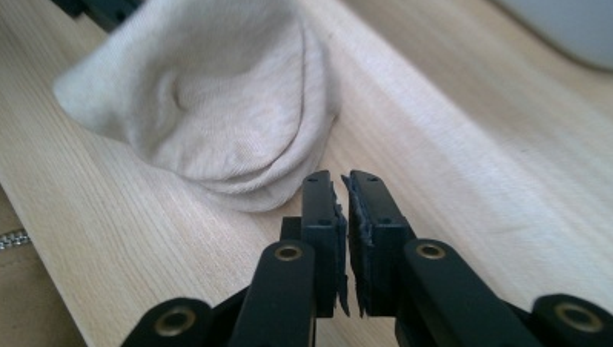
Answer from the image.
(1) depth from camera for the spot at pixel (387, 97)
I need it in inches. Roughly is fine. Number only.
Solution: 6
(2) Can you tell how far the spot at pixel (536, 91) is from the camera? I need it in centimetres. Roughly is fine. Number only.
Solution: 13
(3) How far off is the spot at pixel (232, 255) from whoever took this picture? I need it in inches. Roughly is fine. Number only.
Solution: 5
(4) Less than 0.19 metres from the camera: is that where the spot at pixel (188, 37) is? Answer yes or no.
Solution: Yes.
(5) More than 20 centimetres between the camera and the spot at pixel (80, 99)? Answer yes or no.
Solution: No.
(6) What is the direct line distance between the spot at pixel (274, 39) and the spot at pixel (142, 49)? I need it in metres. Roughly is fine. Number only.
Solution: 0.04
